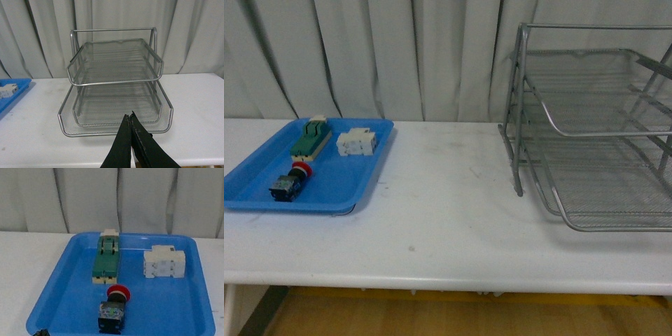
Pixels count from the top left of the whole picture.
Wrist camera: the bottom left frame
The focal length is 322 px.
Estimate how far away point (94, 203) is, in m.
0.683
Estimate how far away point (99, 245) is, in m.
0.645
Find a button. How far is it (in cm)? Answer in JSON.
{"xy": [112, 309], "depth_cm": 46.9}
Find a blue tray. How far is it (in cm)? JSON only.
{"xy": [156, 317], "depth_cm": 50.4}
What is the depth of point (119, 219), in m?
0.713
